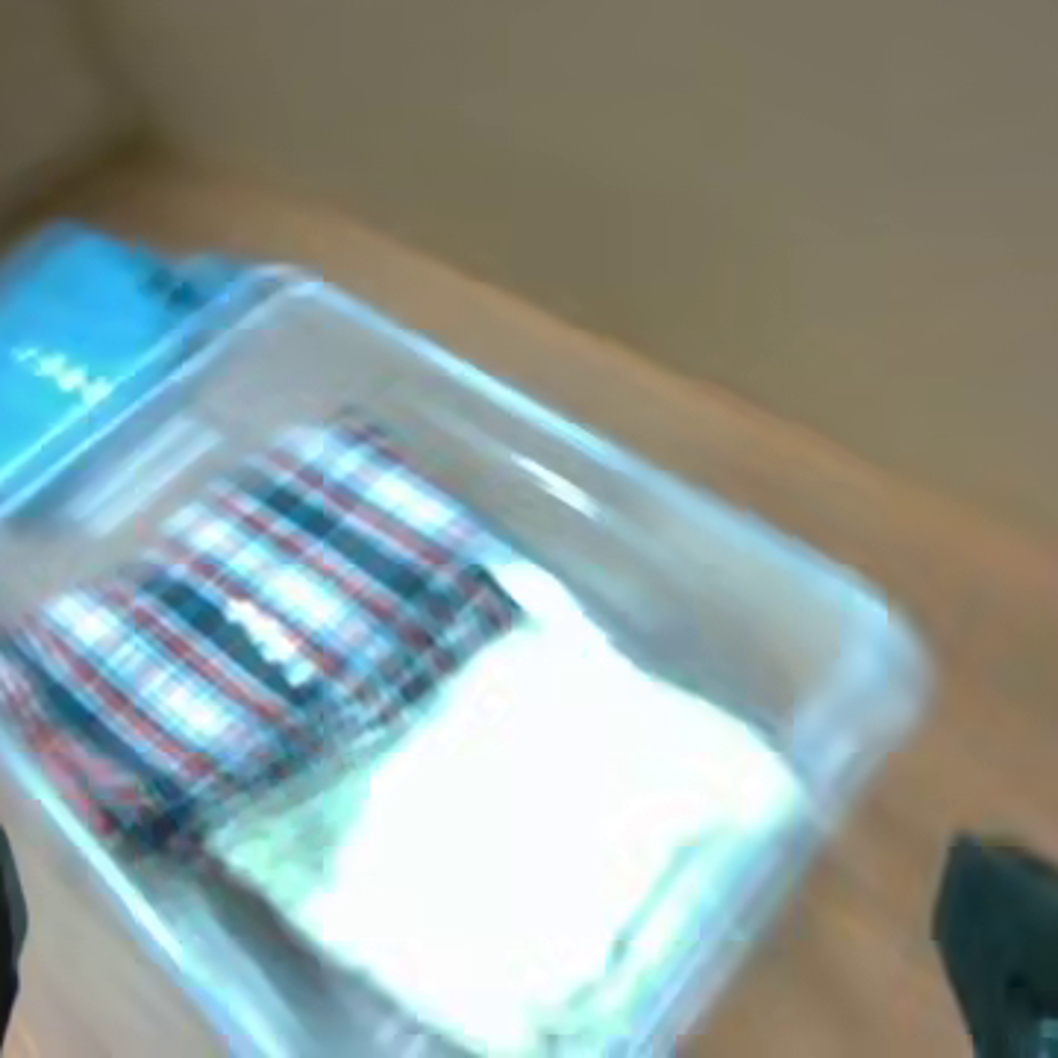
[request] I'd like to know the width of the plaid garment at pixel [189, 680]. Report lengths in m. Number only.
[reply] 0.220
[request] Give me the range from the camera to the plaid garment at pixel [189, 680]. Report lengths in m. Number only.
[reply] 0.431
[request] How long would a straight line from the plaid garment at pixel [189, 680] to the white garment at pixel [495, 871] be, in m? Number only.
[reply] 0.162
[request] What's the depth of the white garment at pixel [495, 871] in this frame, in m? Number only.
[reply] 0.422
